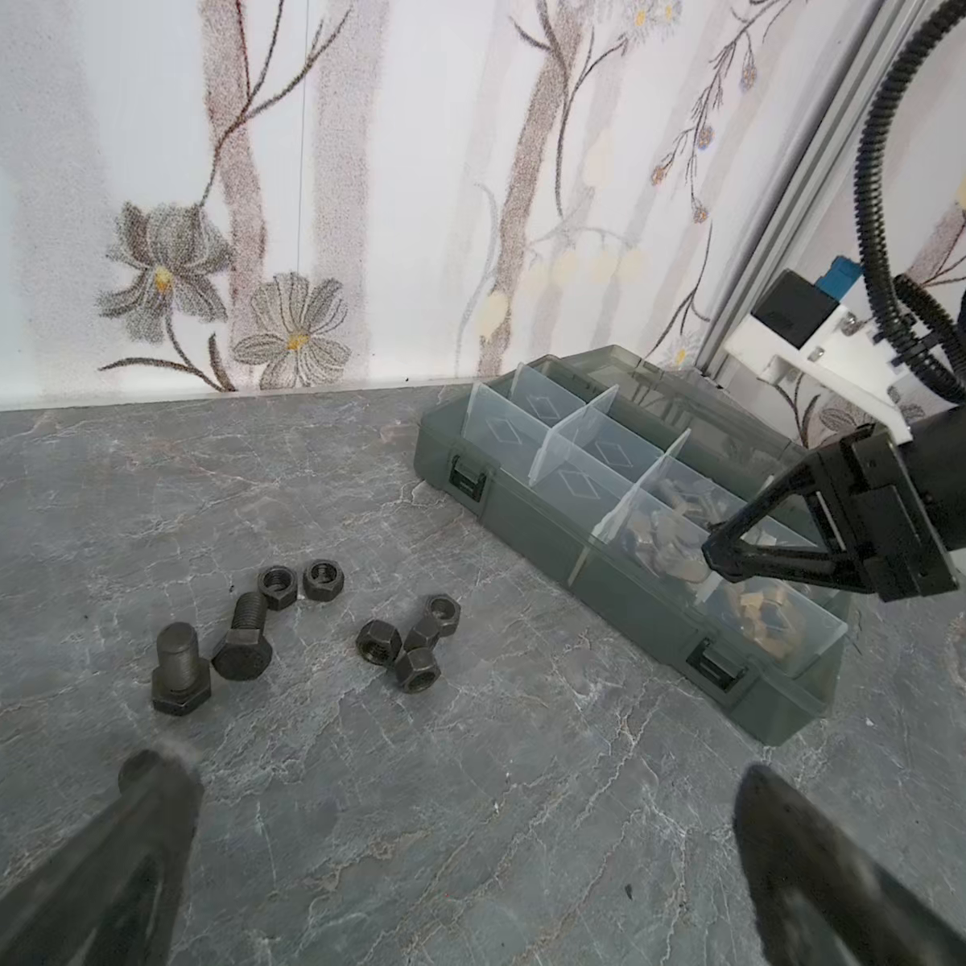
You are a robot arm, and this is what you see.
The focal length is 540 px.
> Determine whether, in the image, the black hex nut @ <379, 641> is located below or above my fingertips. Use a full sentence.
The black hex nut @ <379, 641> appears above the fingertips in the image.
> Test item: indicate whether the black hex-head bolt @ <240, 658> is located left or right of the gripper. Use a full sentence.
Measured against the claw, the black hex-head bolt @ <240, 658> lies left.
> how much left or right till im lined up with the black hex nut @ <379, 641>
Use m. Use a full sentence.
The lateral move that lines the hand up with the black hex nut @ <379, 641> is 0.041 m left.
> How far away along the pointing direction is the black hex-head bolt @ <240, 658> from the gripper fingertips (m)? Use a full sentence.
Projected onto the approach axis, the distance from the fingertips to the black hex-head bolt @ <240, 658> comes to 0.133 m.
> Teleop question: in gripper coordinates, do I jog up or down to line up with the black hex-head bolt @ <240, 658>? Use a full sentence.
To aim directly at the black hex-head bolt @ <240, 658>, the end effector must shift, in its own frame, down.
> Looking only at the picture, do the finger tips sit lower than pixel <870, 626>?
Yes.
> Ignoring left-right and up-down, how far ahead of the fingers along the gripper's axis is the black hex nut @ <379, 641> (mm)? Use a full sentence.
Measured along the approach axis, the fingertips are short of the black hex nut @ <379, 641> by 152 mm.
